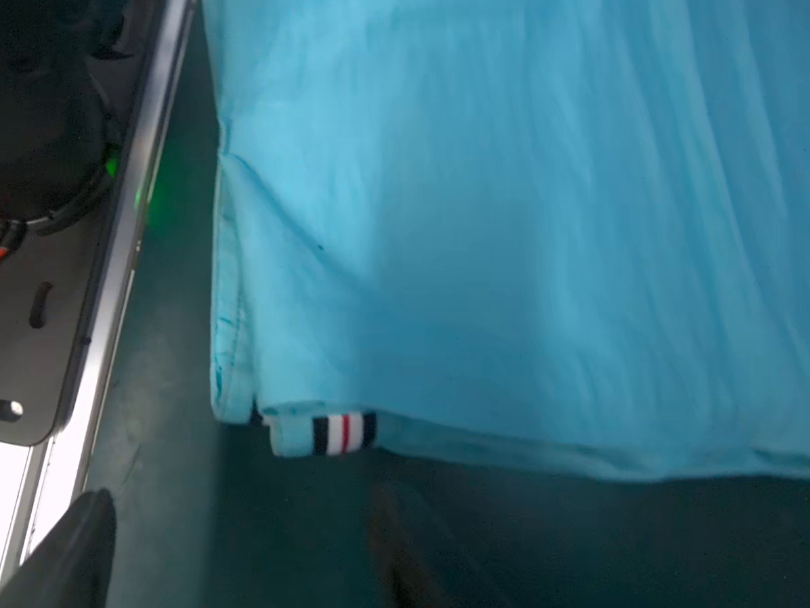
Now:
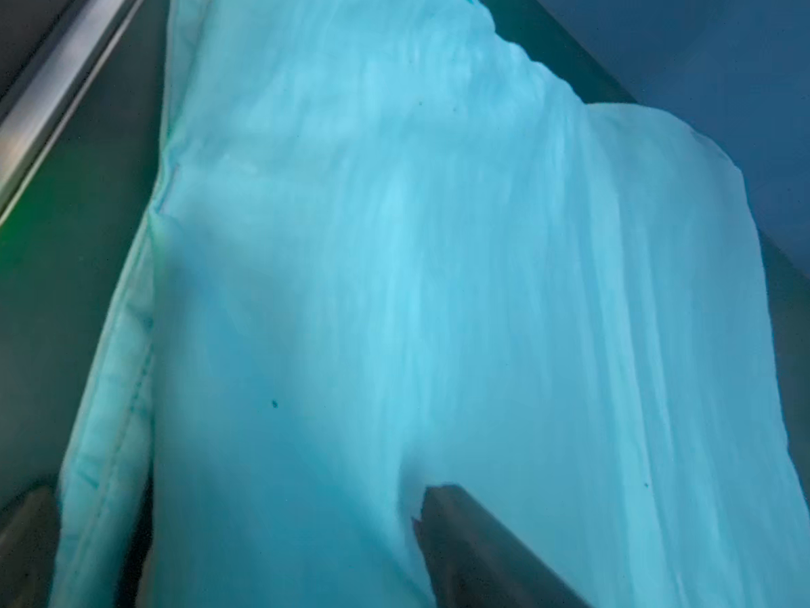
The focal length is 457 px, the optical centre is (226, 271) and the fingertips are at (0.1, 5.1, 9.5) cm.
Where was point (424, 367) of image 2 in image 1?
[443, 198]
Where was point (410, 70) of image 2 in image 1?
out of view
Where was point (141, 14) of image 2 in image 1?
[193, 24]
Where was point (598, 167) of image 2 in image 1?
out of view
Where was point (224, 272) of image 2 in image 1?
[272, 176]
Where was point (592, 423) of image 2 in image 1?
[655, 198]
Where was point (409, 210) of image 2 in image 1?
[408, 85]
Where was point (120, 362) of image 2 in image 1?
[226, 251]
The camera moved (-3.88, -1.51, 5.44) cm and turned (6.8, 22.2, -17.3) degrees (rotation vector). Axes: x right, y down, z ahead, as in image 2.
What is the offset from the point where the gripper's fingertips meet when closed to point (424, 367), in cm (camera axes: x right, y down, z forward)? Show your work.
Match in image 1: (443, 198)
Lens distortion: small
With the camera's turn undone = (443, 198) rotated by (-6.8, -22.2, 17.3) degrees = (256, 293)
Parallax in x = 256 − 424 = -168 px
Pixels from centre = 256 − 226 = 30 px
Depth = (focal length × move right − pixels from centre × move ahead) / parallax = (457 × (-3.88) − 30 × 5.44) / (-168) = (-1773.16 − 163.2) / (-168) = -1936.36 / (-168) = 11.5 cm
Right of the camera = (x − centre x) × depth / focal length = (424 − 226) × 11.5 / 457 = 5.0 cm
Down from the camera = (y − centre y) × depth / focal length = (367 − 271) × 11.5 / 457 = 2.4 cm
Offset = (right, down, depth) − fingertips = (5.0, 2.4, 11.5) − (0.1, 5.1, 9.5) = (4.9, -2.7, 2.0) cm
Between the fingers? no
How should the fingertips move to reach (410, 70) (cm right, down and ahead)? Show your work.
Match in image 1: out of view, so can't triangulate
Estimated depth ≈ 14.7 cm
Right of the camera ≈ 5.9 cm
Down from the camera ≈ -6.0 cm
Offset = (right, down, depth) − fingertips = (5.9, -6.0, 14.7) − (0.1, 5.1, 9.5) = (5.8, -11.1, 5.2) cm
Between the fingers? no
